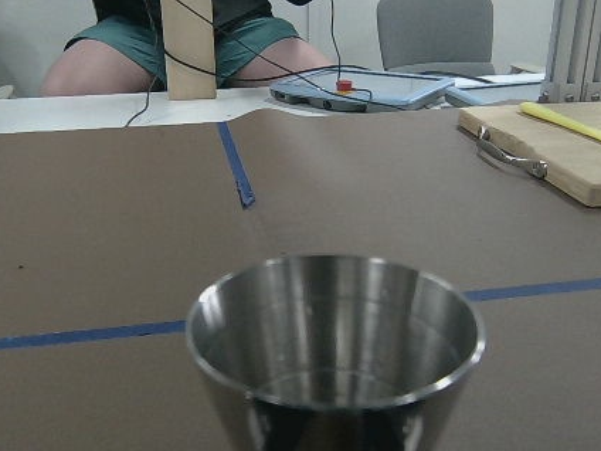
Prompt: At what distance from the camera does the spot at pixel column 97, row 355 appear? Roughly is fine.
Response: 0.30 meters

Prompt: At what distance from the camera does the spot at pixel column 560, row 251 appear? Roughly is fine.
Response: 0.40 meters

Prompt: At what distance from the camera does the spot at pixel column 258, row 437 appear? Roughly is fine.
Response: 0.10 meters

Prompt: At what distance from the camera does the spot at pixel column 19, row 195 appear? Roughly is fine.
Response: 0.50 meters

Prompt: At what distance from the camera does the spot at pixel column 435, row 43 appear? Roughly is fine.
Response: 2.29 meters

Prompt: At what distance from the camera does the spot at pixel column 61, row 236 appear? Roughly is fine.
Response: 0.43 meters

